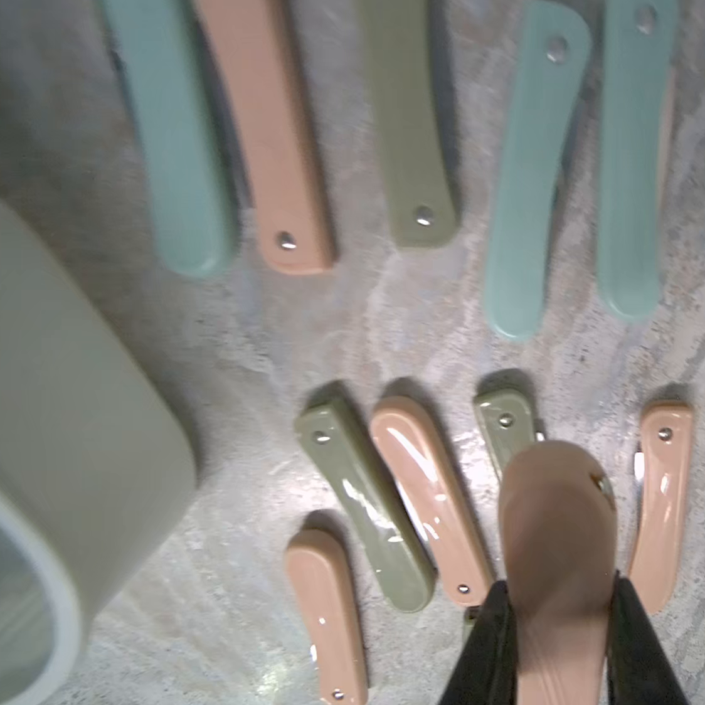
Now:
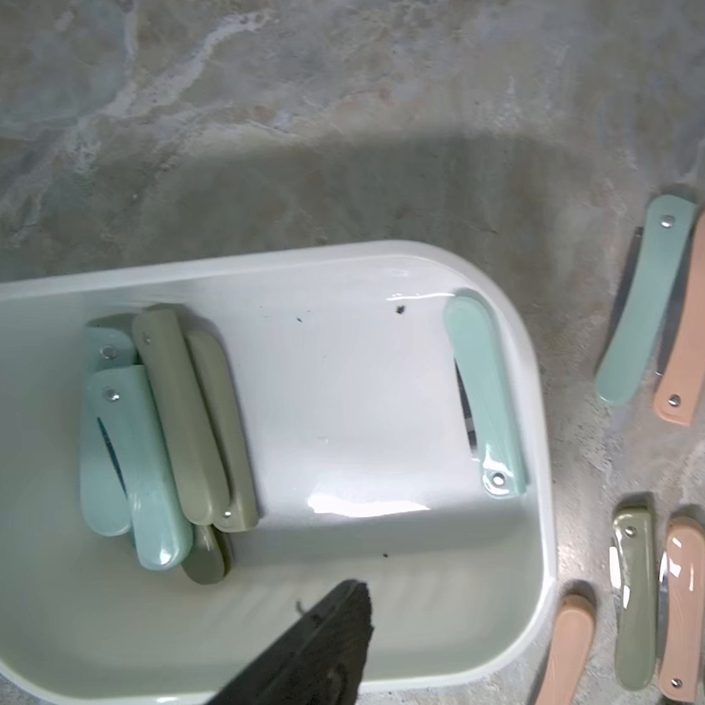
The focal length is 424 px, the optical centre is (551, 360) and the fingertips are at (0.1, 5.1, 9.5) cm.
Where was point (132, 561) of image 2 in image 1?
out of view
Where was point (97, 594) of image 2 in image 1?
out of view
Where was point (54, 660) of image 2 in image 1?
out of view
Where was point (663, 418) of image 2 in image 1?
[288, 272]
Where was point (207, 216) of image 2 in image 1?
out of view
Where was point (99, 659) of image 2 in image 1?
out of view
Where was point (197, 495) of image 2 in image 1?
out of view
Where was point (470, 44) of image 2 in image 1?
out of view
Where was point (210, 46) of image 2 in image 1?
out of view
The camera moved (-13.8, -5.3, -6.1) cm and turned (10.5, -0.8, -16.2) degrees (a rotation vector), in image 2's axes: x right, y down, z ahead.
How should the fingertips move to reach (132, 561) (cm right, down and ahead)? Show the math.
Match in image 1: out of view, so can't triangulate
Depth by eye ≈ 22.1 cm
Right of the camera ≈ -22.0 cm
Down from the camera ≈ 9.8 cm
Offset = (right, down, depth) - fingertips = (-22.0, 9.8, 22.1) - (0.1, 5.1, 9.5) = (-22.1, 4.7, 12.6) cm
If I closed now, would that point be between the fingertips? no
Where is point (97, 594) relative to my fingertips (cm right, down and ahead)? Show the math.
Match in image 1: out of view, so can't triangulate
Depth by eye ≈ 21.4 cm
Right of the camera ≈ -23.0 cm
Down from the camera ≈ 11.0 cm
Offset = (right, down, depth) - fingertips = (-23.0, 11.0, 21.4) - (0.1, 5.1, 9.5) = (-23.1, 5.9, 11.9) cm
If I closed now, would that point be between the fingertips? no
